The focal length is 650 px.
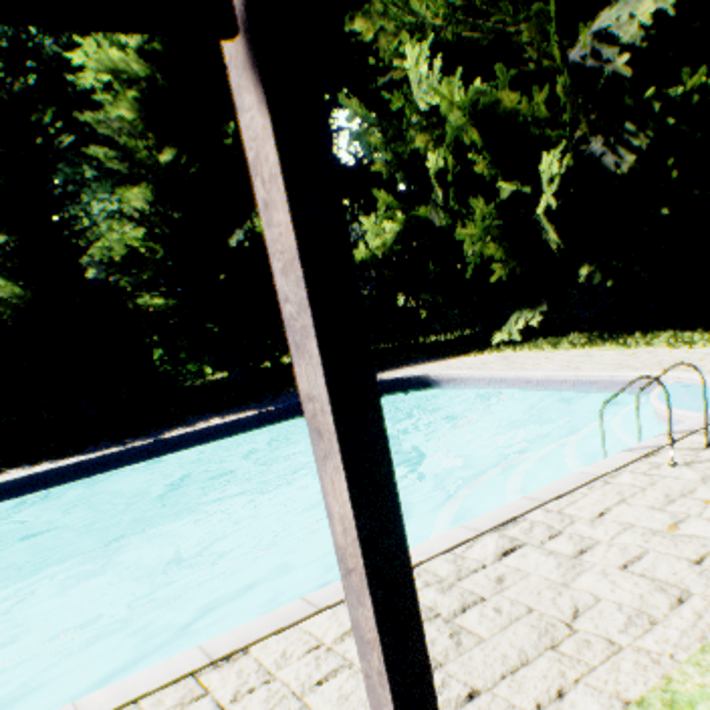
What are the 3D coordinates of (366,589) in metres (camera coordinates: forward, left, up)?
(1.76, -0.03, -0.68)

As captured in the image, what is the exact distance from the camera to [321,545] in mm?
12042

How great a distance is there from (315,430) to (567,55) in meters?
17.7

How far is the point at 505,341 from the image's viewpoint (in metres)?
19.8

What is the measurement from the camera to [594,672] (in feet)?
10.7

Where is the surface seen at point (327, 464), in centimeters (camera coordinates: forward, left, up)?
(179, 7, -32)

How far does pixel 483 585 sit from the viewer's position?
457cm

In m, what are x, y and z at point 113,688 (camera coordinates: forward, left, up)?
(4.14, 1.59, -2.22)

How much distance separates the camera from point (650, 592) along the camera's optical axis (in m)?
3.98

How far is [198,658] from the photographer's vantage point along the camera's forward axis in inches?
169

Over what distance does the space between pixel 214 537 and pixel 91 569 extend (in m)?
2.47

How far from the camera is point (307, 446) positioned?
625 inches

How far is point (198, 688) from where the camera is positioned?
13.1 ft

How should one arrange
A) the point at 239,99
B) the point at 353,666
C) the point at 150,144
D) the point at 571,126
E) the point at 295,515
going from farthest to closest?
the point at 150,144
the point at 571,126
the point at 295,515
the point at 353,666
the point at 239,99

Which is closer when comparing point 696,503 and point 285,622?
point 285,622

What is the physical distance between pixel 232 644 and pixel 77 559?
1017cm

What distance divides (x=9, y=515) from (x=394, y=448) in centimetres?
862

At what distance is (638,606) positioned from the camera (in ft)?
12.6

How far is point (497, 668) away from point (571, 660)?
440 millimetres

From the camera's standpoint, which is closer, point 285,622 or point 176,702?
point 176,702

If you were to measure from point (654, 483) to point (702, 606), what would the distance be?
2.41 metres

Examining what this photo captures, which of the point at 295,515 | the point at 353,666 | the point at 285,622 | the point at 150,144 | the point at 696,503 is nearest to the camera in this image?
the point at 353,666

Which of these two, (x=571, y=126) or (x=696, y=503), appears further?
(x=571, y=126)
